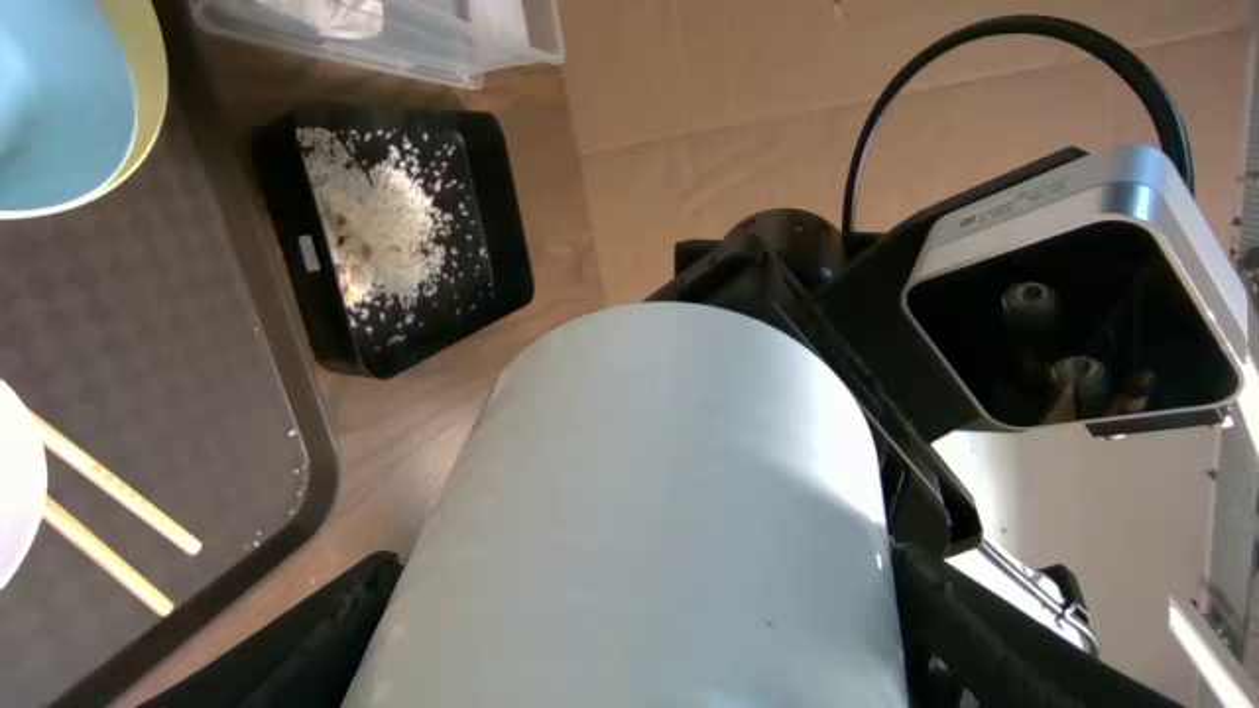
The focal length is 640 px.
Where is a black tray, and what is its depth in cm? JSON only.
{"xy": [408, 341], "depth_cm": 52.4}
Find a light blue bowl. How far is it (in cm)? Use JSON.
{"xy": [67, 89], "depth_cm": 27.8}
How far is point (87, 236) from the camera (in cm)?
30.4
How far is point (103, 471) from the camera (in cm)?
30.1
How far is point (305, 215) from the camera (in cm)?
39.4
